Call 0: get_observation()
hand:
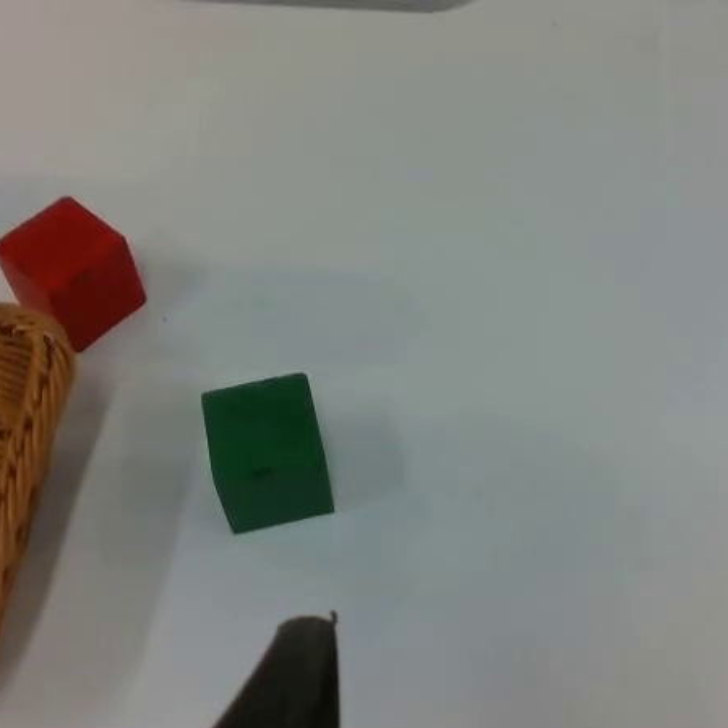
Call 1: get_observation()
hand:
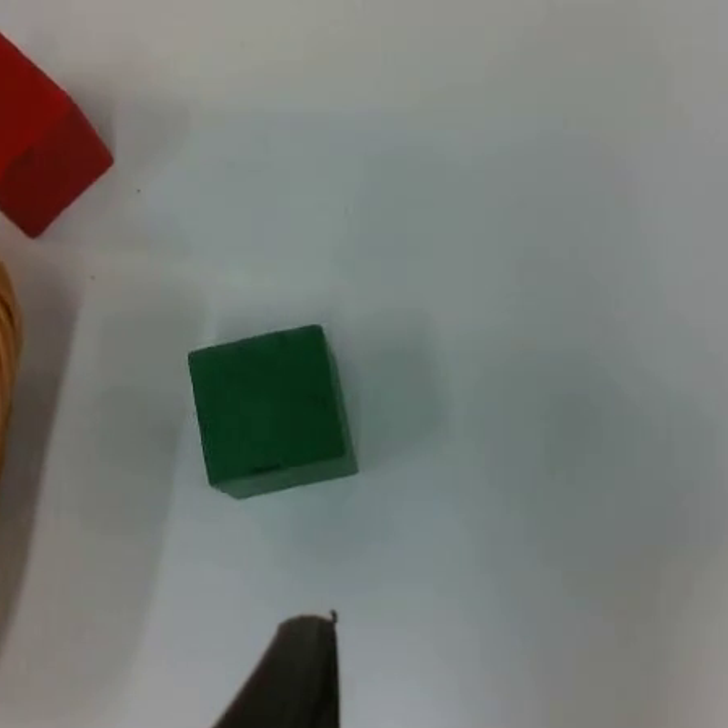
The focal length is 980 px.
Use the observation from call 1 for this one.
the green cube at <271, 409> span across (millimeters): 51
